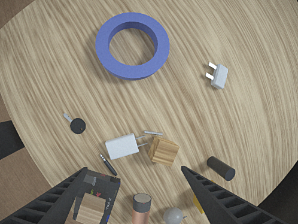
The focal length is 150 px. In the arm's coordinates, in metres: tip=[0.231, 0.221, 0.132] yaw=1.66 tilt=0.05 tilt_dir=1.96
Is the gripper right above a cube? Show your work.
Cube: pixel (91, 210)
Spot straight below the gripper: (129, 144)
Offset right in the picture ≈ -0.063 m
Offset up in the picture ≈ -0.095 m
Picture right, in the arm's axes = (cos(yaw), sin(yaw)) = (cos(1.66), sin(1.66)) = (-0.089, 0.996)
Picture up, in the arm's axes = (-sin(yaw), cos(yaw)) = (-0.996, -0.089)
Move = offset right × picture right + offset up × picture up = -0.063 × (-0.089, 0.996) + (-0.095) × (-0.996, -0.089) = (0.100, -0.054) m
Target = tip + move = (0.231, 0.221) + (0.100, -0.054) = (0.331, 0.167) m
Length of the move = √(0.100² + (-0.054)²) = 0.114 m
Lined up (within 0.02 m)? 0.114 ≥ 0.02, so no
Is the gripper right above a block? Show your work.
Block: pixel (163, 151)
Spot straight below the gripper: (129, 144)
Offset right in the picture ≈ 0.049 m
Offset up in the picture ≈ -0.007 m
Picture right, in the arm's axes = (cos(yaw), sin(yaw)) = (cos(1.66), sin(1.66)) = (-0.089, 0.996)
Picture up, in the arm's axes = (-sin(yaw), cos(yaw)) = (-0.996, -0.089)
Move = offset right × picture right + offset up × picture up = 0.049 × (-0.089, 0.996) + (-0.007) × (-0.996, -0.089) = (0.003, 0.049) m
Target = tip + move = (0.231, 0.221) + (0.003, 0.049) = (0.234, 0.270) m
Length of the move = √(0.003² + 0.049²) = 0.049 m
Lined up (within 0.02 m)? 0.049 ≥ 0.02, so no
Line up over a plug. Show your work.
Plug: pixel (122, 146)
Spot straight below the gripper: (129, 144)
Offset right in the picture ≈ -0.011 m
Offset up in the picture ≈ -0.003 m
Picture right, in the arm's axes = (cos(yaw), sin(yaw)) = (cos(1.66), sin(1.66)) = (-0.089, 0.996)
Picture up, in the arm's axes = (-sin(yaw), cos(yaw)) = (-0.996, -0.089)
Move = offset right × picture right + offset up × picture up = -0.011 × (-0.089, 0.996) + (-0.003) × (-0.996, -0.089) = (0.004, -0.011) m
Target = tip + move = (0.231, 0.221) + (0.004, -0.011) = (0.235, 0.210) m
Length of the move = √(0.004² + (-0.011)²) = 0.012 m
Lined up already (within 0.02 m)? 0.012 < 0.02, so yes
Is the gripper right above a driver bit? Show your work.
Driver bit: pixel (153, 132)
Spot straight below the gripper: (129, 144)
Offset right in the picture ≈ 0.039 m
Offset up in the picture ≈ 0.016 m
Picture right, in the arm's axes = (cos(yaw), sin(yaw)) = (cos(1.66), sin(1.66)) = (-0.089, 0.996)
Picture up, in the arm's axes = (-sin(yaw), cos(yaw)) = (-0.996, -0.089)
Move = offset right × picture right + offset up × picture up = 0.039 × (-0.089, 0.996) + 0.016 × (-0.996, -0.089) = (-0.019, 0.037) m
Target = tip + move = (0.231, 0.221) + (-0.019, 0.037) = (0.212, 0.258) m
Length of the move = √((-0.019)² + 0.037²) = 0.042 m
Lined up (within 0.02 m)? 0.042 ≥ 0.02, so no
